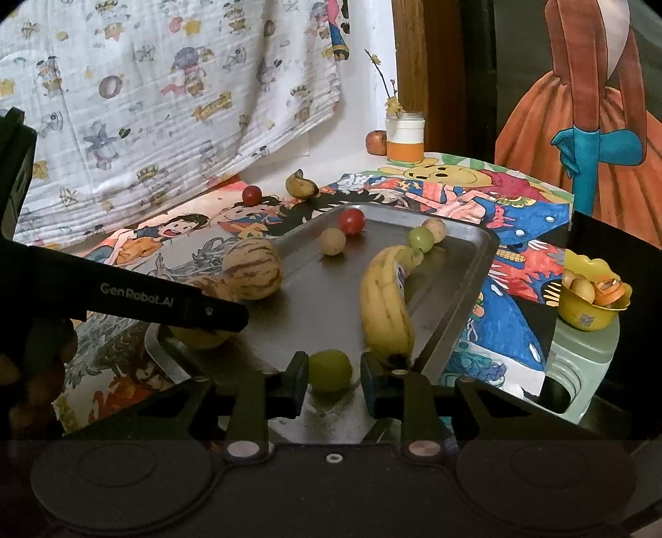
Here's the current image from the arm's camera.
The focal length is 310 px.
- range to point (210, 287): 19.1 centimeters
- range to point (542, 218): 30.7 centimeters
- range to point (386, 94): 63.4 centimeters
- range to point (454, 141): 71.5 centimeters
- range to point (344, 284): 26.3 centimeters
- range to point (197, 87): 36.3 centimeters
